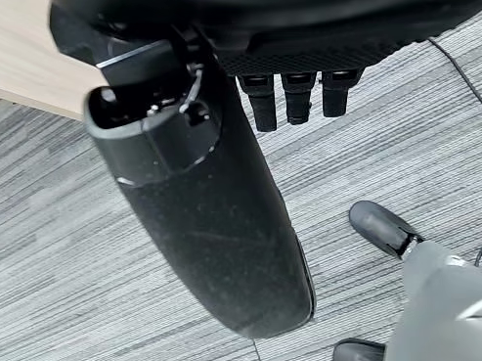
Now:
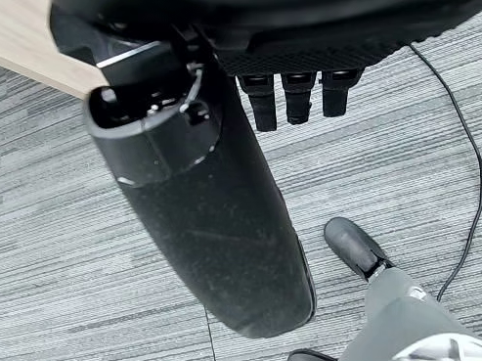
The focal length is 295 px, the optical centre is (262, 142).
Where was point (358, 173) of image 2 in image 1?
[373, 154]
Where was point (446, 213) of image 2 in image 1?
[470, 179]
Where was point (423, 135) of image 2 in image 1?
[433, 106]
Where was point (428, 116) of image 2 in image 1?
[434, 86]
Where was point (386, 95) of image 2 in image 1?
[389, 73]
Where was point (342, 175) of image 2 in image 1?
[358, 159]
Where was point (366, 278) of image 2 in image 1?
[399, 256]
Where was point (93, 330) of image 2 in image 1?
[138, 350]
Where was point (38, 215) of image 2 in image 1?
[71, 246]
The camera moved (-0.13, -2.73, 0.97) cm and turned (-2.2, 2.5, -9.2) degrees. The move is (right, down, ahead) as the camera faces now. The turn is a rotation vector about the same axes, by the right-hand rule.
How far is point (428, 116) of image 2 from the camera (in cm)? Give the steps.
In image 1: (434, 86)
Lens distortion: small
Corrected for the turn = (434, 86) rotated by (2.2, -2.5, 9.2) degrees = (426, 103)
Parallax in y = 103 - 116 = -13 px
Pixels from centre = 103 - 142 = -39 px
Depth = (focal length * move down - pixels from centre * move ahead) / parallax = (295 * (-2.73) - (-39) * 0.97) / (-13) = (-805.35 - (-37.83)) / (-13) = -767.52 / (-13) = 59.0 cm
